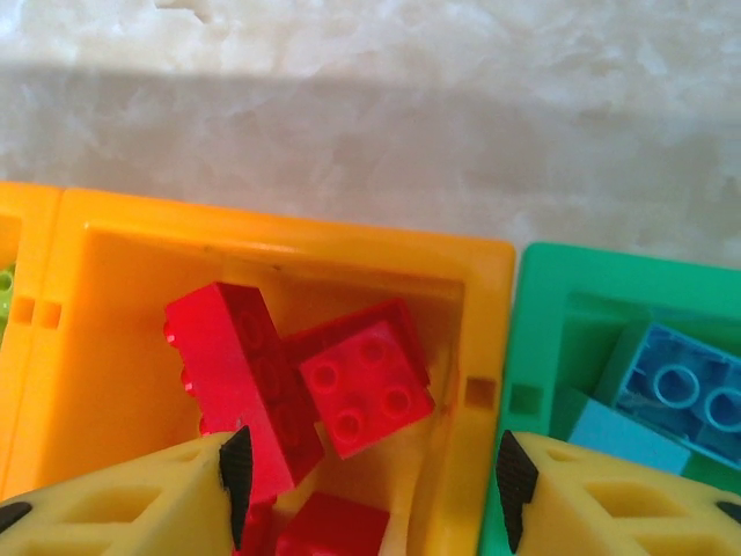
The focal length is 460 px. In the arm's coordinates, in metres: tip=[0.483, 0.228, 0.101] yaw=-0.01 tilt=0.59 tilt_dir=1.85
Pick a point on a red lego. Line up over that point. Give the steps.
Red lego: pixel (332, 526)
Going straight down, the gripper lands at: (398, 418)
Offset right in the picture ≈ -0.026 m
Offset up in the picture ≈ -0.041 m
Picture right, in the arm's axes = (cos(yaw), sin(yaw)) = (cos(-0.01), sin(-0.01)) = (1.000, -0.010)
Picture up, in the arm's axes = (-sin(yaw), cos(yaw)) = (0.010, 1.000)
Move = offset right · picture right + offset up · picture up = -0.026 · (1.000, -0.010) + (-0.041) · (0.010, 1.000) = (-0.026, -0.041) m
Target = tip + move = (0.483, 0.228) + (-0.026, -0.041) = (0.457, 0.187) m
Length of the move = √((-0.026)² + (-0.041)²) = 0.049 m
Already lined up (within 0.02 m)? 0.049 ≥ 0.02, so no
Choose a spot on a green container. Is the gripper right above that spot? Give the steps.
Green container: pixel (580, 294)
Going straight down, the gripper lands at: (398, 418)
Offset right in the picture ≈ 0.045 m
Offset up in the picture ≈ 0.032 m
Picture right, in the arm's axes = (cos(yaw), sin(yaw)) = (cos(-0.01), sin(-0.01)) = (1.000, -0.010)
Picture up, in the arm's axes = (-sin(yaw), cos(yaw)) = (0.010, 1.000)
Move = offset right · picture right + offset up · picture up = 0.045 · (1.000, -0.010) + 0.032 · (0.010, 1.000) = (0.045, 0.032) m
Target = tip + move = (0.483, 0.228) + (0.045, 0.032) = (0.528, 0.260) m
Length of the move = √(0.045² + 0.032²) = 0.055 m
Lined up (within 0.02 m)? 0.055 ≥ 0.02, so no
